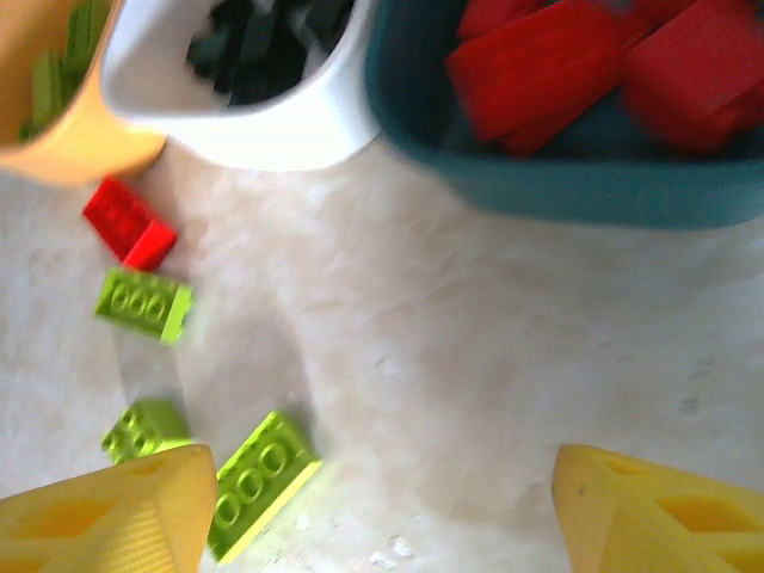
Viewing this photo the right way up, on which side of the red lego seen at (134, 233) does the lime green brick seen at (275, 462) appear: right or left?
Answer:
right
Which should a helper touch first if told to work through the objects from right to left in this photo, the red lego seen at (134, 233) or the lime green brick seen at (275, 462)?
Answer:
the lime green brick
